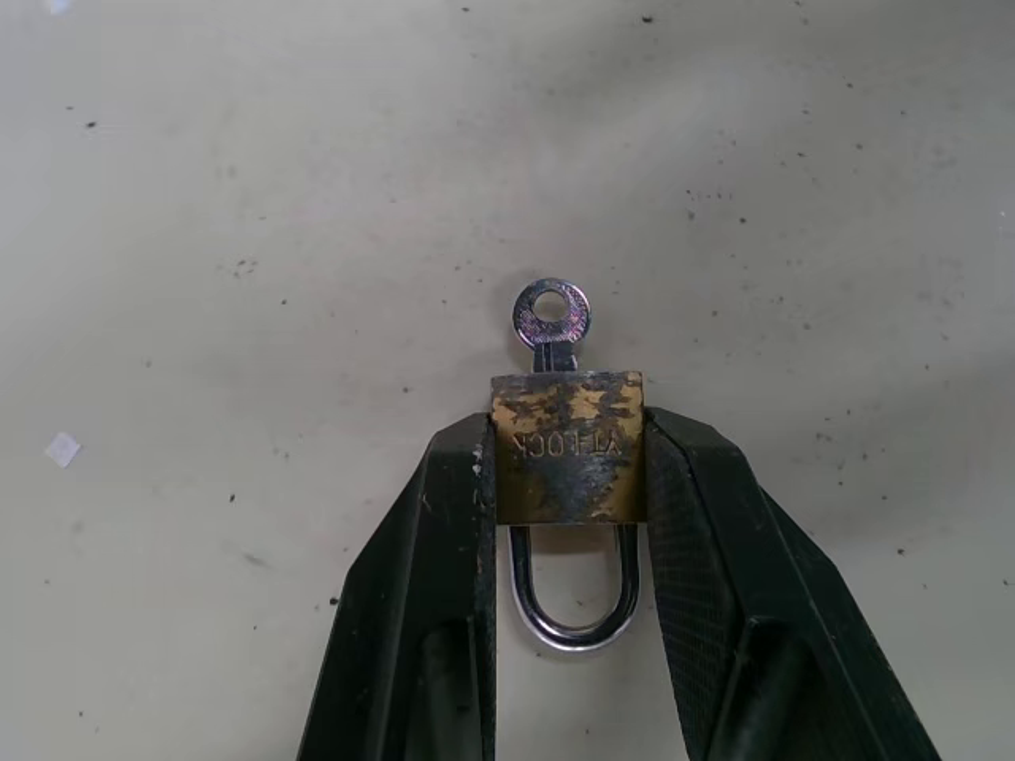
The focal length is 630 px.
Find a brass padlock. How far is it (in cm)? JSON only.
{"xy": [566, 449], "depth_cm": 9.2}
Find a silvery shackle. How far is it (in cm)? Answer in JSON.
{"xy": [571, 595], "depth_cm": 10.1}
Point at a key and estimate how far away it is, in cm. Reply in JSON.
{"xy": [551, 317], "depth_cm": 10.9}
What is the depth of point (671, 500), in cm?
7.9
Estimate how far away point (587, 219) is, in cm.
11.3
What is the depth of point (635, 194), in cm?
11.4
